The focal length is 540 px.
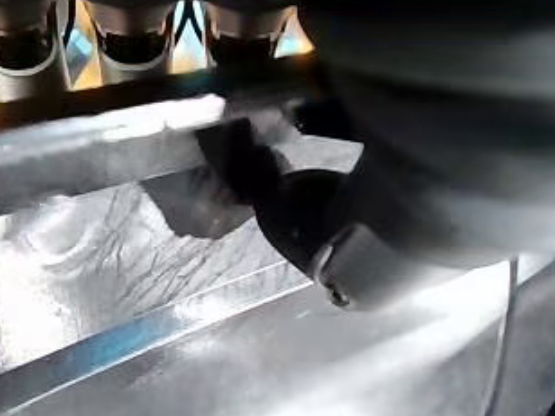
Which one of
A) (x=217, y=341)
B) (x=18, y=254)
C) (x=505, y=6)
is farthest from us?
(x=217, y=341)

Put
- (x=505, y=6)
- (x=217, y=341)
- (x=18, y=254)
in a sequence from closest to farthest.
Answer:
(x=505, y=6), (x=18, y=254), (x=217, y=341)

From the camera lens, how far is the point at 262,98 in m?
0.090

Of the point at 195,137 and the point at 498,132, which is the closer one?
the point at 498,132

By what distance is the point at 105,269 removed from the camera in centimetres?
9.9

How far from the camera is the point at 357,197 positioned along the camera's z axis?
7.9 cm

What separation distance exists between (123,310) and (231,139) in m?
0.040

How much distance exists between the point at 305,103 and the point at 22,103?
0.149 feet

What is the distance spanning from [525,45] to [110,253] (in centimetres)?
7.4

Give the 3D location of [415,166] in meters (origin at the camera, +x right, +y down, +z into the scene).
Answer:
(0.015, -0.004, 0.065)

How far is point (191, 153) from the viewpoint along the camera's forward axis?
9.5 centimetres

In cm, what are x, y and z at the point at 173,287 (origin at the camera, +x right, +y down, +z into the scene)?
(-2.1, 1.6, 10.9)

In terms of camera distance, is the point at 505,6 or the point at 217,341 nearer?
the point at 505,6

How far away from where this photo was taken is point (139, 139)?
87mm

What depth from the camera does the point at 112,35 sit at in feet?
0.300

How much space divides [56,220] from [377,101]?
0.190ft

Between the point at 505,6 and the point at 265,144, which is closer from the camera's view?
the point at 505,6

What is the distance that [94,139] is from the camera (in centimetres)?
8.1

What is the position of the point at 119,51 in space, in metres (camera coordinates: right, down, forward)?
(-0.028, -0.028, 0.096)

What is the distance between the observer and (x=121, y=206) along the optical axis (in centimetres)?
9.8

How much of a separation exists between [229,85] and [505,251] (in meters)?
0.046

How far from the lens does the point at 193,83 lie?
0.090 m
